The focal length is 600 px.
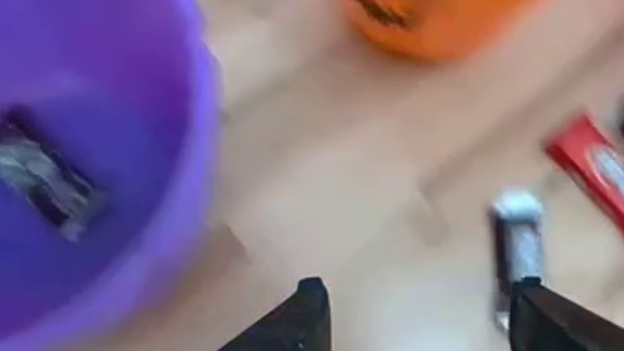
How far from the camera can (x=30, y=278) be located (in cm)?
30.0

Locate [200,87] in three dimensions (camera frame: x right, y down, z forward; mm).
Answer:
(-35, -28, 195)

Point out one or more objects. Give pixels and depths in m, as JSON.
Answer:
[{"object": "dark bar", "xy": [43, 175], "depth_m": 0.305}]

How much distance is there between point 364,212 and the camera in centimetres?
32.5

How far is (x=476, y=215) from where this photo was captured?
0.328 metres

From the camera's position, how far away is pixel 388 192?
329mm

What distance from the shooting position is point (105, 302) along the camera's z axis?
179mm

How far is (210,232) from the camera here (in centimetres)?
31.8

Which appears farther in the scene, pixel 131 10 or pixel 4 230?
pixel 4 230

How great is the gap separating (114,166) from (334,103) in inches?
4.83

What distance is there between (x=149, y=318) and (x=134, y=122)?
0.331 ft

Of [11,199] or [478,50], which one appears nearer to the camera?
[11,199]

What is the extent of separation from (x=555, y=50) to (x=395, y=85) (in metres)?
0.106

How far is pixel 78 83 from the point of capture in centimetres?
31.8

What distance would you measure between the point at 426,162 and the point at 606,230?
112 mm

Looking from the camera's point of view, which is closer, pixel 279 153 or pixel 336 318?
pixel 336 318

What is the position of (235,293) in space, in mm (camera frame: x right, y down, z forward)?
(-39, 61, 310)

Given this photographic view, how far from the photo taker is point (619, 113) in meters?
0.350
